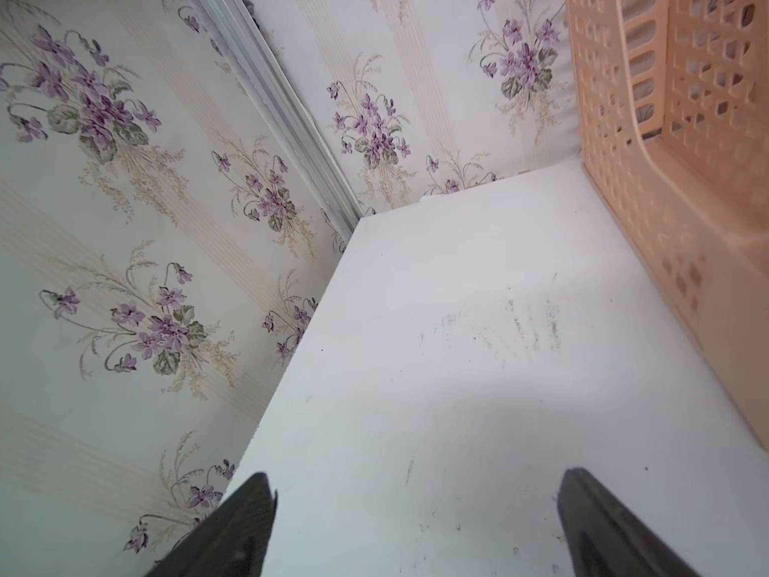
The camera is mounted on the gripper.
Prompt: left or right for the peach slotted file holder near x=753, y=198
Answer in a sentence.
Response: The lateral correction needed for the peach slotted file holder near x=753, y=198 is to the right.

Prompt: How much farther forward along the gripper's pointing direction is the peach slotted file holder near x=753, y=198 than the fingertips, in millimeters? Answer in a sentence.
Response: Measured along the approach axis, the fingertips are short of the peach slotted file holder near x=753, y=198 by 198 millimeters.

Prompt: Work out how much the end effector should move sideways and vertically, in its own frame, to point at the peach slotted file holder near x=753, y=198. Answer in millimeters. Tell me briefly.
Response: It's 255 millimeters right and 34 millimeters up.

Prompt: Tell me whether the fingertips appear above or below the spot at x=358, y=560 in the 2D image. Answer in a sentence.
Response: In the 2D image, the fingertips are above the spot at x=358, y=560.

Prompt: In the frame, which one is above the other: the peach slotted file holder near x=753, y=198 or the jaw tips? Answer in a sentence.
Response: The peach slotted file holder near x=753, y=198 appears above the jaw tips in the frame.

